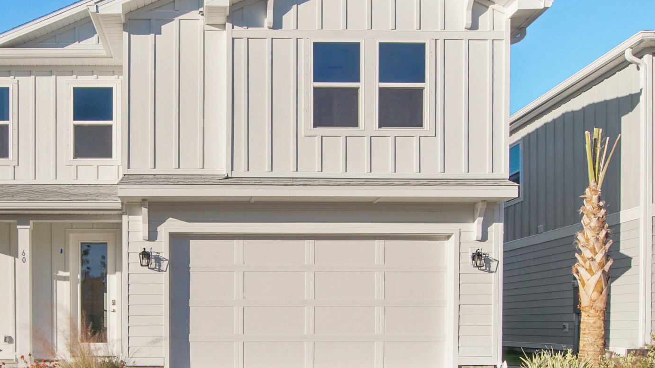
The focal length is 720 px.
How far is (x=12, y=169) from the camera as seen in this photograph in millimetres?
12029

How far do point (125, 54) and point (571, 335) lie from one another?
10331 mm

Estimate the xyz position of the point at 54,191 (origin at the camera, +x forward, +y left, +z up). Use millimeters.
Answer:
(11459, 4502, -118)

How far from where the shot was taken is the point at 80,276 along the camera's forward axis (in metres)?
12.1

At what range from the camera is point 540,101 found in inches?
675

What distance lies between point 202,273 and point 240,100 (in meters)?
2.75

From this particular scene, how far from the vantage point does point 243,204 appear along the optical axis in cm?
1115

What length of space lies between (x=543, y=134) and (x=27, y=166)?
11.4 m

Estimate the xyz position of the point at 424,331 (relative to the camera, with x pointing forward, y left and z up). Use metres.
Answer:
(11.74, -1.49, -2.33)

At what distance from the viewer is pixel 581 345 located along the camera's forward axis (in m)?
11.3

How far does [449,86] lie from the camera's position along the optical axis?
38.5ft

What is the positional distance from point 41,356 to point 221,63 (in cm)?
551

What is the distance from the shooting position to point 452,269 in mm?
11726

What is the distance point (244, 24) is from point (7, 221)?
4.99m

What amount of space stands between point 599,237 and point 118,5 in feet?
26.3

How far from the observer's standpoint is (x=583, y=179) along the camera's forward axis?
596 inches

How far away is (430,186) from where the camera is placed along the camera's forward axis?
36.9ft

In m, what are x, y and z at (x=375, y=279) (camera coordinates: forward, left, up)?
(11.64, -0.72, -1.51)
